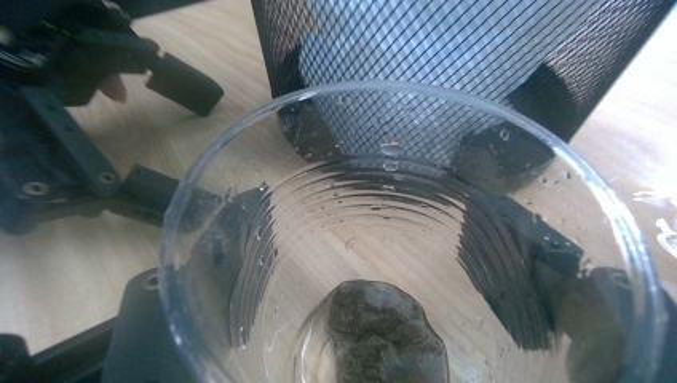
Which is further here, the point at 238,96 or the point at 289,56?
the point at 238,96

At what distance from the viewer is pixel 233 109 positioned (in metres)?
0.23

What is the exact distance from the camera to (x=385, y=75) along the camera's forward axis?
144 millimetres

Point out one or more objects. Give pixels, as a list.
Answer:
- clear cup (399, 240)

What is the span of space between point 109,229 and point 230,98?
0.12 meters

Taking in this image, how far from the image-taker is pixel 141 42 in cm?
19.2

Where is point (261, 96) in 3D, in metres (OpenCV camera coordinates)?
(-0.054, -0.066, 0.242)

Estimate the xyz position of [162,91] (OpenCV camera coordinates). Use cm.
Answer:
(-10.7, -6.0, 21.0)

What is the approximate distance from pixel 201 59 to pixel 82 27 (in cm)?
12.1

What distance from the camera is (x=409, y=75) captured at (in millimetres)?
142

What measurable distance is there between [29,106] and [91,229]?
6.5 centimetres

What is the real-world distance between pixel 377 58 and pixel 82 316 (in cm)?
15.7

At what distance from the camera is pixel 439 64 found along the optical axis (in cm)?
13.8

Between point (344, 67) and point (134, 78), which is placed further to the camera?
point (134, 78)

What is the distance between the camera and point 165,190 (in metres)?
0.14

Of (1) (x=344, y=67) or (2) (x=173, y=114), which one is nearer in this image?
(1) (x=344, y=67)

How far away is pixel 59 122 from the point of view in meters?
0.13

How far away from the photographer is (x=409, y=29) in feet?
0.43
